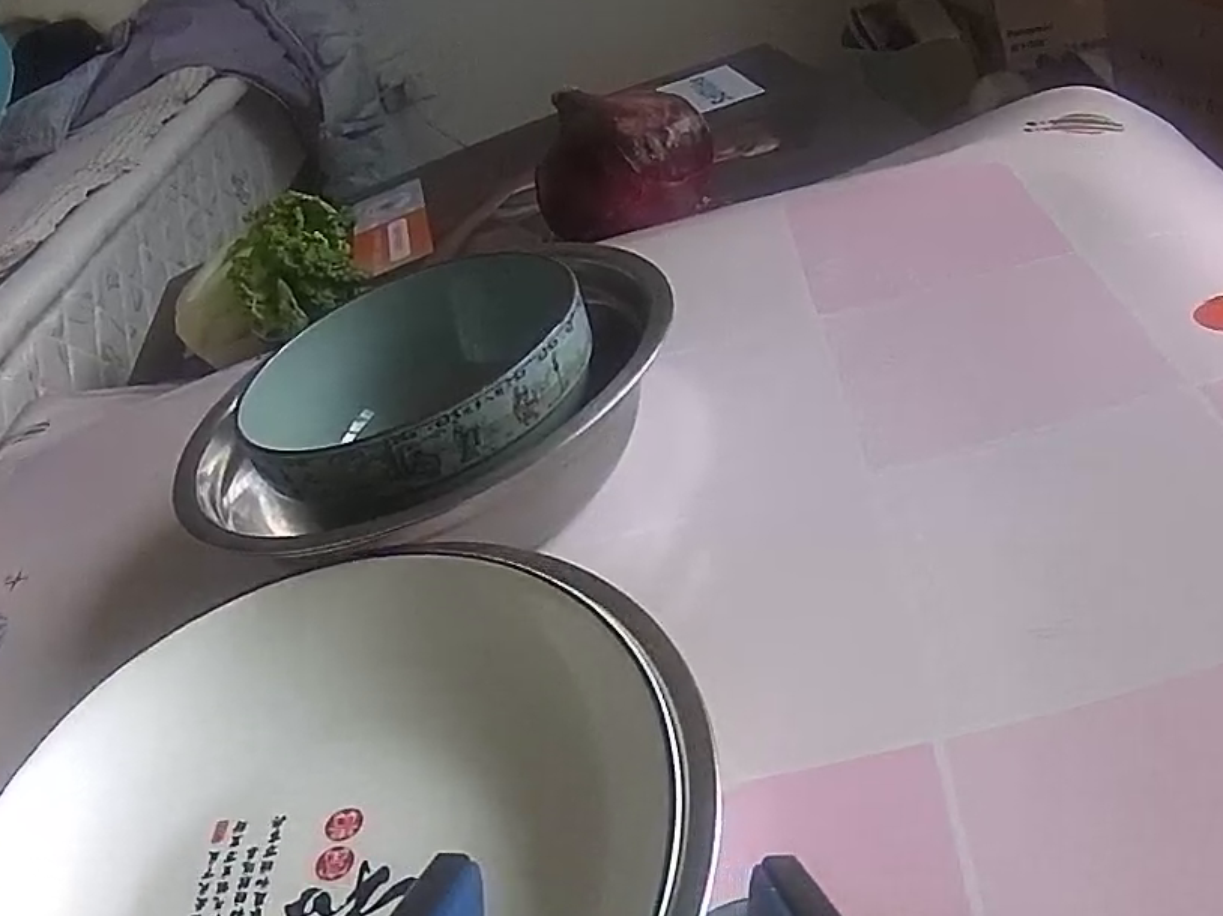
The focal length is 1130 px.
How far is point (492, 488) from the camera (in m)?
0.286
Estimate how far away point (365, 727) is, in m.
0.278
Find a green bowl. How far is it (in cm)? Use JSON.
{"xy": [422, 377], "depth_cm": 38.2}
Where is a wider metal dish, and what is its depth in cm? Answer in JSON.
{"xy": [547, 478], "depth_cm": 30.2}
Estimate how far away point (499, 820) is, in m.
0.246
